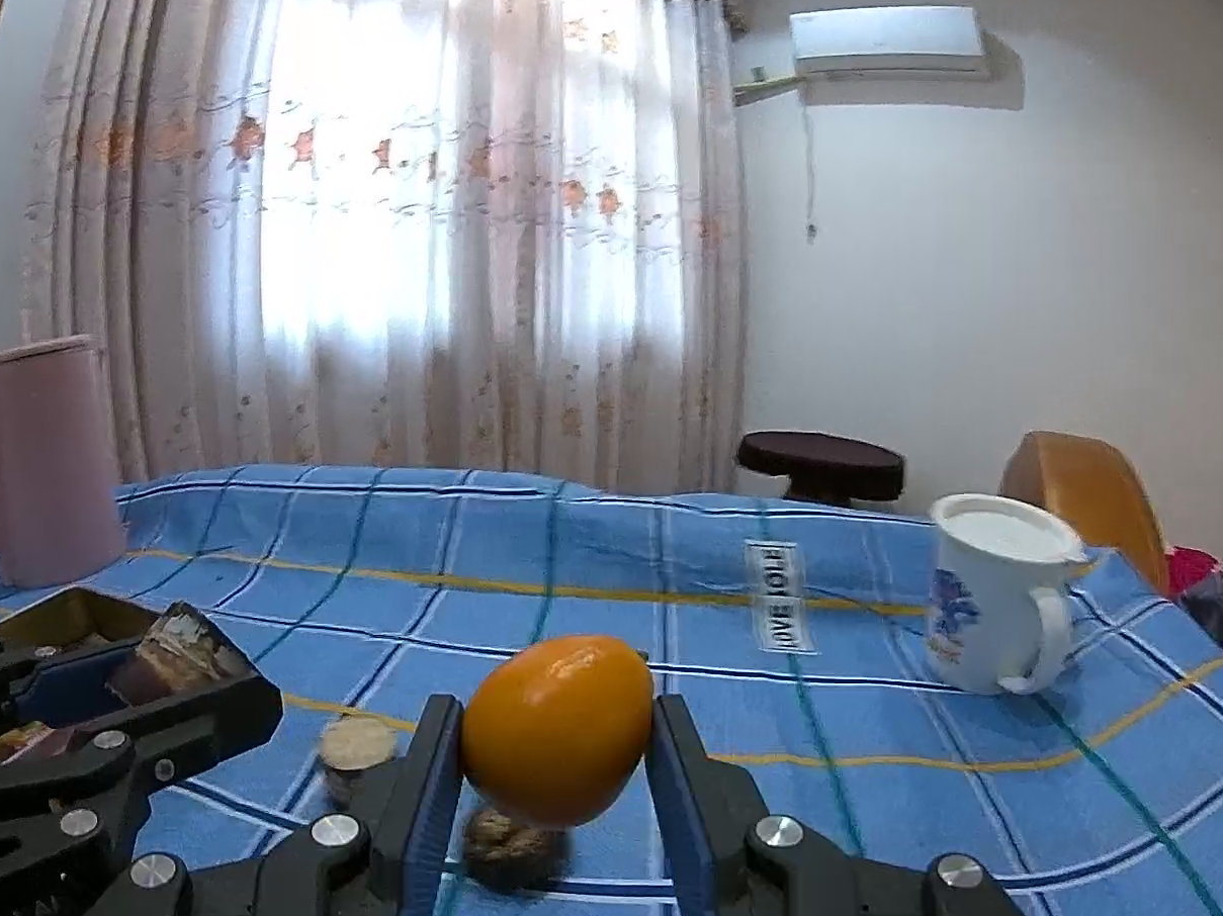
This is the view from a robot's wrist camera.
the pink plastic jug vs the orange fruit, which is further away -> pink plastic jug
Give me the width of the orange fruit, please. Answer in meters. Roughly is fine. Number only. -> 0.03
